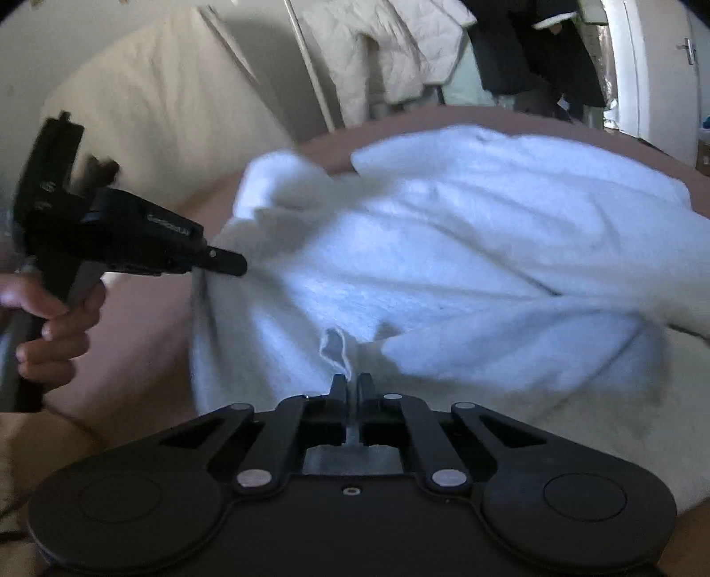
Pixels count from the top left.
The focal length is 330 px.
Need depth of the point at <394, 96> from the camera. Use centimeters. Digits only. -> 92.1
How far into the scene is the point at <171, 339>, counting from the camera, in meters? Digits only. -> 0.263
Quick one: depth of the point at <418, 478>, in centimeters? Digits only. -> 5.8
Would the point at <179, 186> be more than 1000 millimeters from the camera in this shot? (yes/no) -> no
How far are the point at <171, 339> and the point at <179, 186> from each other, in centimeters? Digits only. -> 70.0
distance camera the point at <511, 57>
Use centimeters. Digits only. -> 78.5
